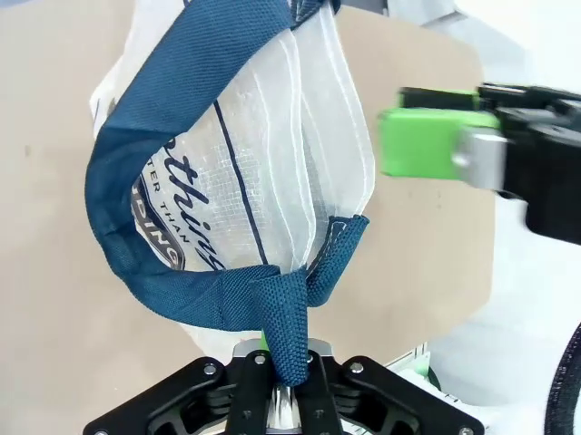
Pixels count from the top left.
Q1. Camera distance of the surface at x=60, y=294 (centimetres)? Say it as you would aloud.
A1. thirty centimetres

Q2. Estimate how far from the lens the surface at x=383, y=383 is. (Unit: centimetres) Say it as you would aloud.
A2. nine centimetres

Q3. farther from camera: the surface at x=473, y=220 than the surface at x=63, y=274?
A3. yes

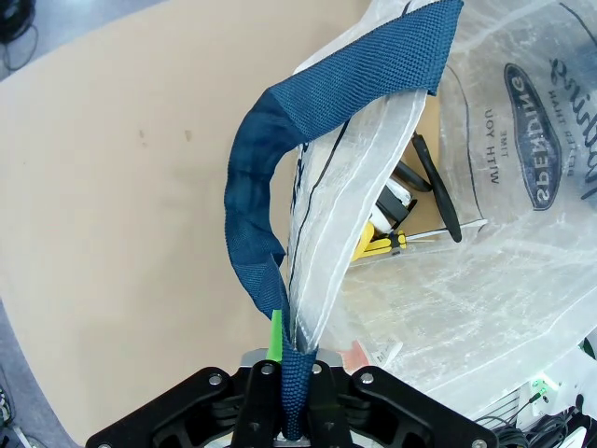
Q4. Camera distance of the surface at x=119, y=77 (centimetres)? Say it as you would aloud.
A4. thirty-five centimetres

Q5. Estimate how far from the lens the surface at x=508, y=410 is. (Unit: centimetres) Say it as you would aloud.
A5. sixty-eight centimetres

Q6. farther from camera: the surface at x=30, y=385 than the surface at x=332, y=33?
A6. yes

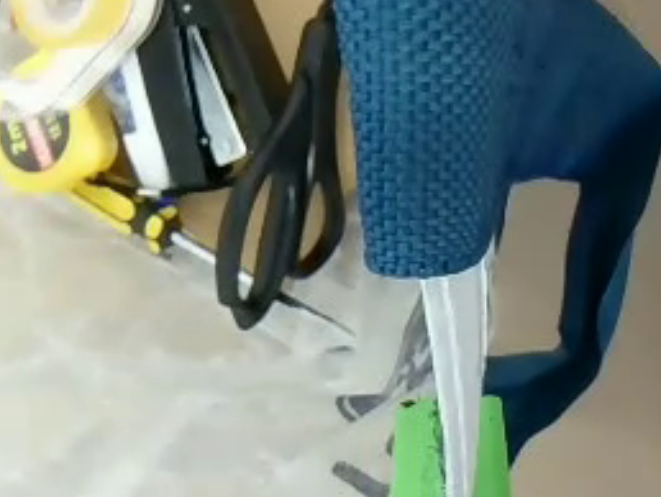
Q7. Camera distance of the surface at x=457, y=267 (centimetres)? Say it as you would aloud.
A7. eleven centimetres

Q8. Estimate how far from the lens the surface at x=190, y=98 is. (Unit: centimetres) Say it as you would aloud.
A8. thirty-one centimetres

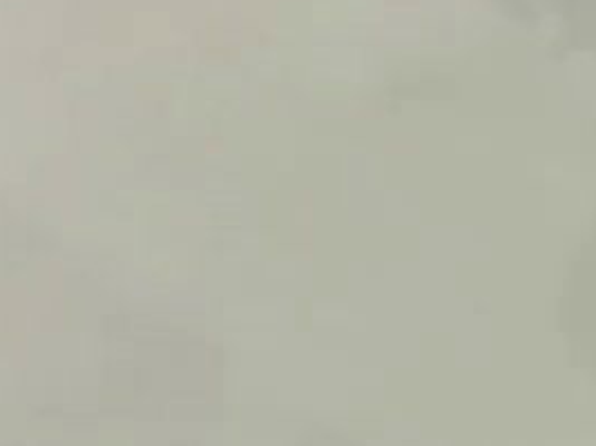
Q9. Camera distance of the surface at x=583, y=244 (centimetres)? Say it as you would aloud.
A9. fifty-six centimetres

Q10. Estimate how far from the lens the surface at x=114, y=324 is. (Unit: centimetres) Say it as you would aloud.
A10. forty-nine centimetres

